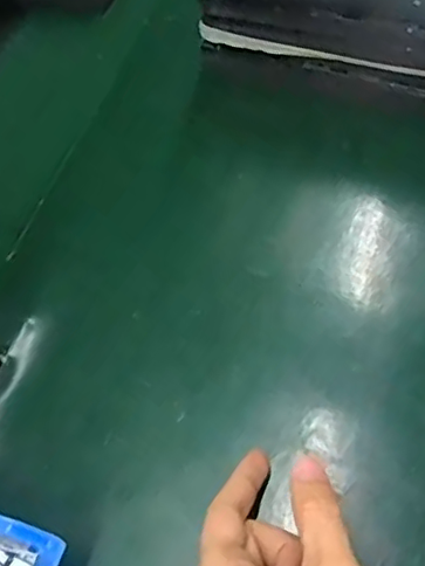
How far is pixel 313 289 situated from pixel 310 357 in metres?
0.05

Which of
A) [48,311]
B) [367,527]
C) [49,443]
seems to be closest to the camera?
[367,527]

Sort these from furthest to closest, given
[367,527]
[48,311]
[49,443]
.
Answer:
[48,311] → [49,443] → [367,527]

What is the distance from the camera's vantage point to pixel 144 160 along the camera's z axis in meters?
0.47

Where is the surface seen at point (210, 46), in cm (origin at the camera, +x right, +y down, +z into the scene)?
(-0.2, -17.5, 48.4)

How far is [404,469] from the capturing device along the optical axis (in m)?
0.35

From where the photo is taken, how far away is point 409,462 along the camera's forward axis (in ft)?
1.14

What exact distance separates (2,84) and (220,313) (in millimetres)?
306

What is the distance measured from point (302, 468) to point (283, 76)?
10.95 inches

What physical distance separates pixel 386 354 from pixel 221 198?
155mm

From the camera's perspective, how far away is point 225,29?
0.46 meters

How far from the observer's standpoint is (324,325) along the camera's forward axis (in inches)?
15.51

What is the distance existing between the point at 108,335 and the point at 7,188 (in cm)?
15.1

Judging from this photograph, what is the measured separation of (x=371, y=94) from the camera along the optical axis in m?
0.45

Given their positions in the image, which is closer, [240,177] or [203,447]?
[203,447]

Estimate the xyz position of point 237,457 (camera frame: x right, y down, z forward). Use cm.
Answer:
(1.4, 9.7, 36.6)

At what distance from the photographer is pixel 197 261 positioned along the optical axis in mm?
432

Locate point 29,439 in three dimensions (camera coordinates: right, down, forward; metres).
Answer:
(-0.106, 0.091, 0.385)

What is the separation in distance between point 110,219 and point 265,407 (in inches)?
6.75

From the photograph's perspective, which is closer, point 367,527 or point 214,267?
point 367,527

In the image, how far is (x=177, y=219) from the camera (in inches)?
17.60

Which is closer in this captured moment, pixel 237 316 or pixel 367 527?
pixel 367 527

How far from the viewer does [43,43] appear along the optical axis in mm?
570
